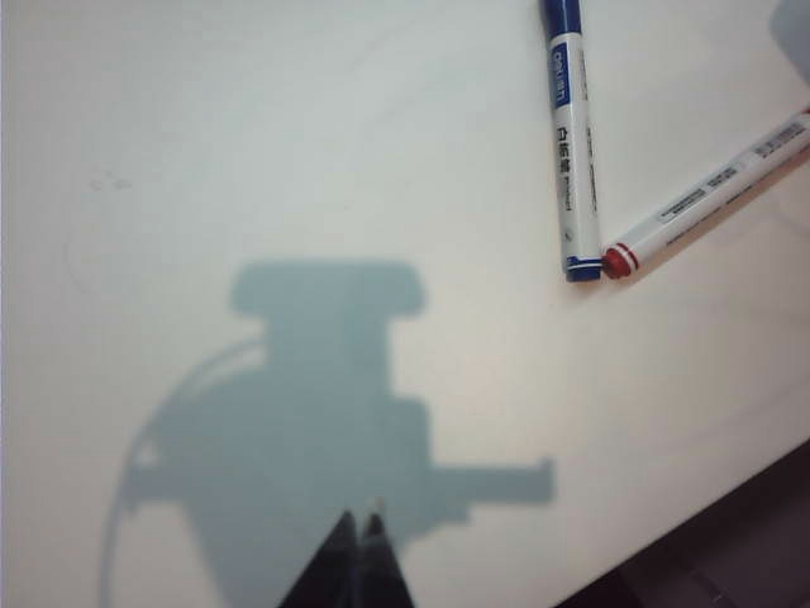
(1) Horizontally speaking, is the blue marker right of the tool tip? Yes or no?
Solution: yes
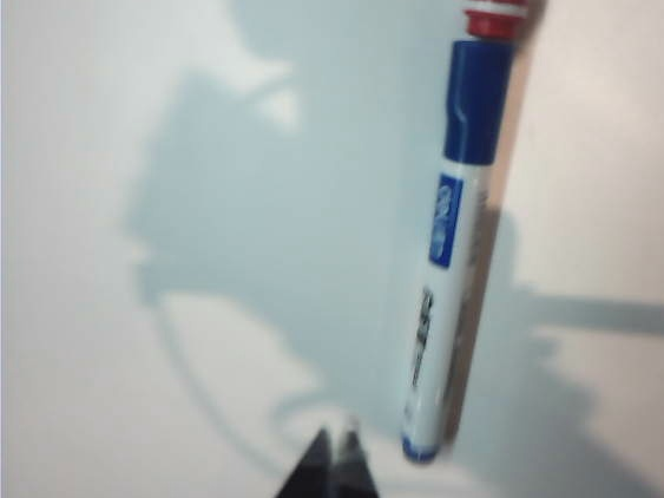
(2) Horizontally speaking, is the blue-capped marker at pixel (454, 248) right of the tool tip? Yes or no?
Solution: yes
